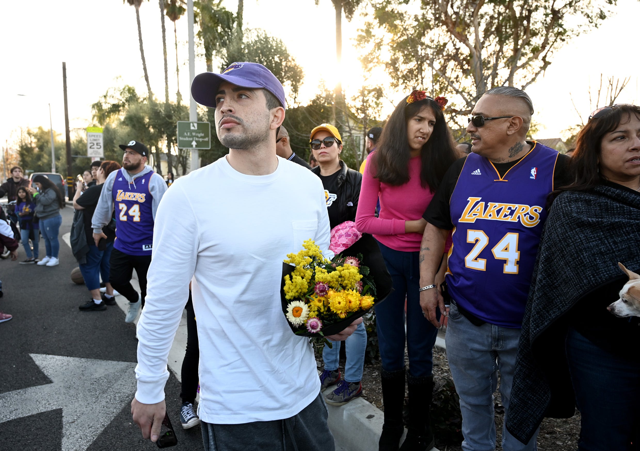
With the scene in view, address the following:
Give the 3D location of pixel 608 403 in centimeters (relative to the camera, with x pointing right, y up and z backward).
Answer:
(122, -76, -177)

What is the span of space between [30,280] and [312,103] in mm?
15258

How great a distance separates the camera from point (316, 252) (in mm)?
1708

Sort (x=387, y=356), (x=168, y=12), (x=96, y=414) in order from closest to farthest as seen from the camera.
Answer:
1. (x=387, y=356)
2. (x=96, y=414)
3. (x=168, y=12)

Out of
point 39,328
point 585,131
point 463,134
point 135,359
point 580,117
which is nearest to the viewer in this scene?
point 585,131

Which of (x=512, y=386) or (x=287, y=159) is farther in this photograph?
(x=287, y=159)

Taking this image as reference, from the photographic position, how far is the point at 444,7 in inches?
427

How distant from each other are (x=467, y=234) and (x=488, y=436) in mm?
1114

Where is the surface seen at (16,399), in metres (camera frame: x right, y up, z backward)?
(-2.80, -1.60, -3.86)

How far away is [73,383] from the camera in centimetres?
416

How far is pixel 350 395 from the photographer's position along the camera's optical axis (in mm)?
3324

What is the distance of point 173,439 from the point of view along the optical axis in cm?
221

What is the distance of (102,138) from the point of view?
19.4 m

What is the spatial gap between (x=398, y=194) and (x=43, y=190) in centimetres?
916

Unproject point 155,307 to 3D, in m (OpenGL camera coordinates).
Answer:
(-0.65, -0.32, -1.64)

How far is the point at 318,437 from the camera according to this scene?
74.1 inches

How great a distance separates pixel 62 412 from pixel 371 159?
343 centimetres

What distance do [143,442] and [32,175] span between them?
386 inches

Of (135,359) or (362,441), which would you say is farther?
(135,359)

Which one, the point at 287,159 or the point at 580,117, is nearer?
the point at 287,159

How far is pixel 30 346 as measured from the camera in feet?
16.6

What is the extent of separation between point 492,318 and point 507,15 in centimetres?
1127

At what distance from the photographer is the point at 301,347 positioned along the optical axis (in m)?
1.90
